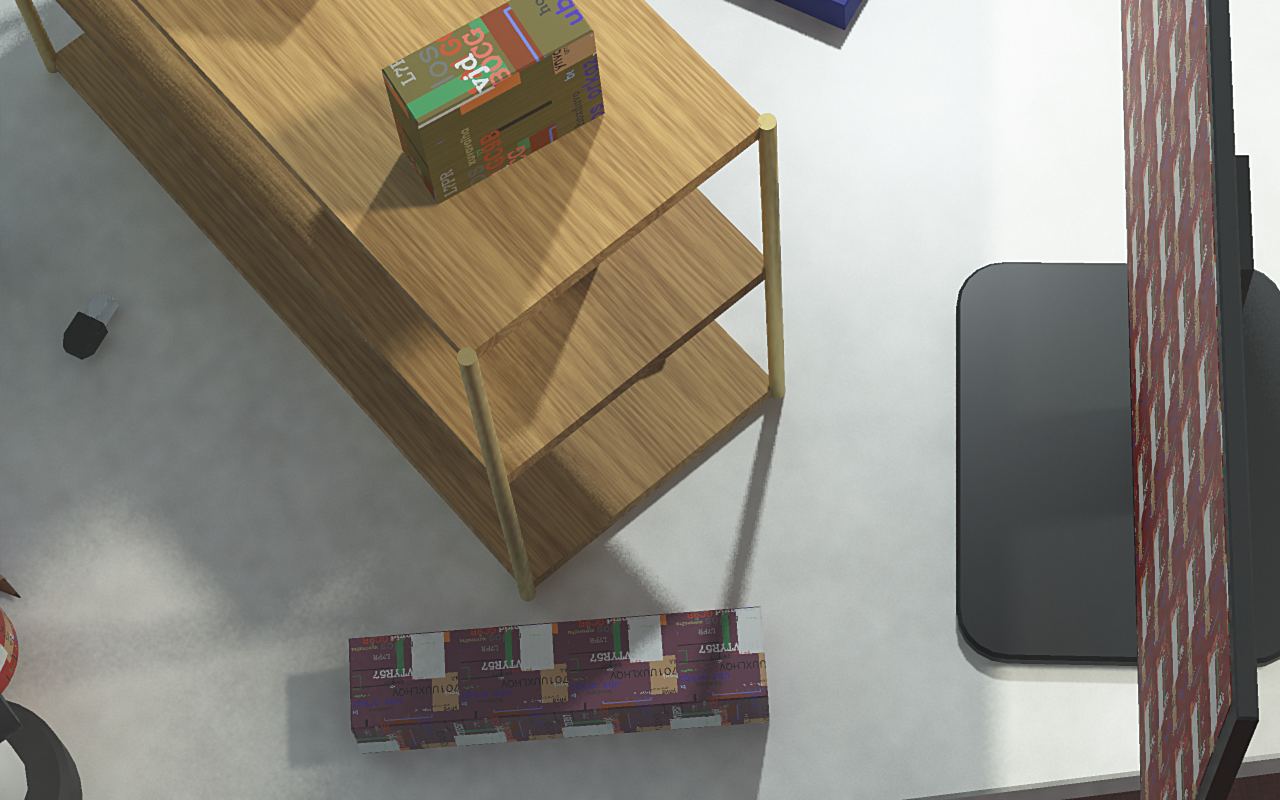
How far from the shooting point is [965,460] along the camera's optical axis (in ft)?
5.15

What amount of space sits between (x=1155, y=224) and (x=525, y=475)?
1.221 ft

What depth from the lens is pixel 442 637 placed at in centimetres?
151.4

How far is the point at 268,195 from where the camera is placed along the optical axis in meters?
1.50

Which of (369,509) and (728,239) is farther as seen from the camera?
(369,509)

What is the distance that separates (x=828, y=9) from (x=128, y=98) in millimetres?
385

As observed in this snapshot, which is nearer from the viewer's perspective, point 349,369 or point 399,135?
point 399,135

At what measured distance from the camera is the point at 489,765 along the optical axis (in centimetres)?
152.8

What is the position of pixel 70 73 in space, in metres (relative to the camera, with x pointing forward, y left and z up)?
(1.691, 0.313, 0.179)

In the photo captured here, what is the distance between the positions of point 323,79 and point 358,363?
280 mm

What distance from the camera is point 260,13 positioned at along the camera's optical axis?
1.37 meters

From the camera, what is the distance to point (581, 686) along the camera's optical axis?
4.920 ft

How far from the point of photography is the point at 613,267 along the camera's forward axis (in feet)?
4.82

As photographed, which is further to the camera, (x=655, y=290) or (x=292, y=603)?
(x=292, y=603)

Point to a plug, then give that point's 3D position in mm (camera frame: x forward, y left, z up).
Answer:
[89, 327], at (1626, 291, 38)

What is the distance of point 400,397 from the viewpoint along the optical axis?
1601 mm

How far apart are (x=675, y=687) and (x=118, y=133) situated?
45.1cm

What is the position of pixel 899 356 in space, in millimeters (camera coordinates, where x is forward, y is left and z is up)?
(1605, -135, 23)
